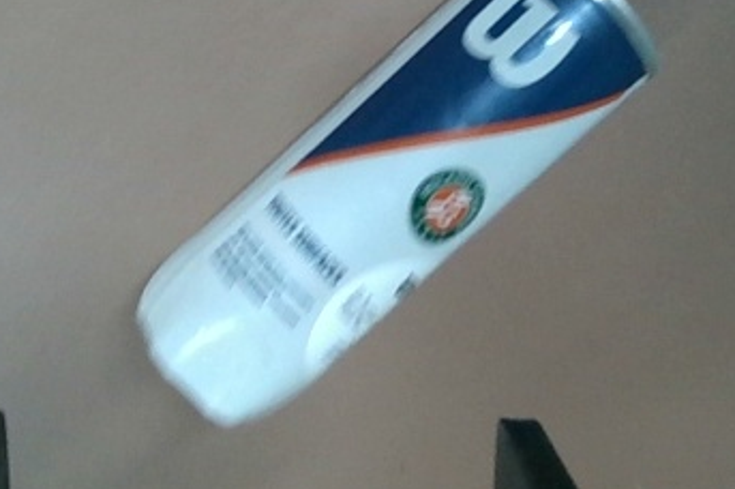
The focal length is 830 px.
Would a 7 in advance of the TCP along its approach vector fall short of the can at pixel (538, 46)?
no
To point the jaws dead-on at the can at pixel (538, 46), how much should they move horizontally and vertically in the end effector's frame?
3.6 in to the right, 3.4 in up
